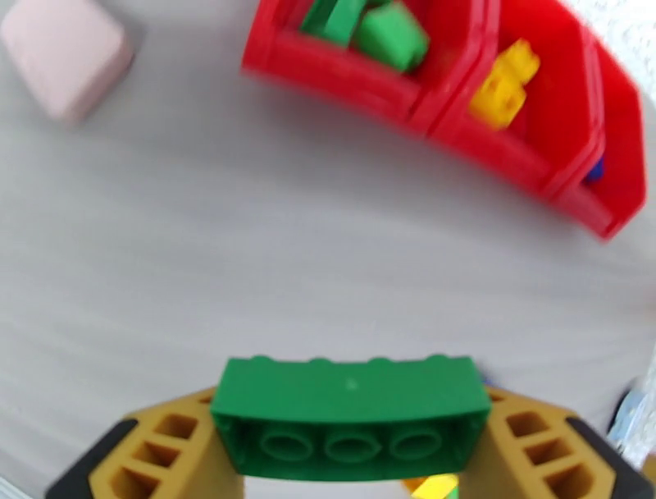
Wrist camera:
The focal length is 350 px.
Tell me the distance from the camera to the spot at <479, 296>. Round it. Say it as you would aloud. Twenty-five centimetres
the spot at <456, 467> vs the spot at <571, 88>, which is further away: The spot at <571, 88>
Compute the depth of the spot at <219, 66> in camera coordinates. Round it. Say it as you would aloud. Nineteen centimetres
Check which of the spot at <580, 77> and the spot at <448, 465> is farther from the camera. The spot at <580, 77>
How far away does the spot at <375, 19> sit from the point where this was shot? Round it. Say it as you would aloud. Nineteen centimetres
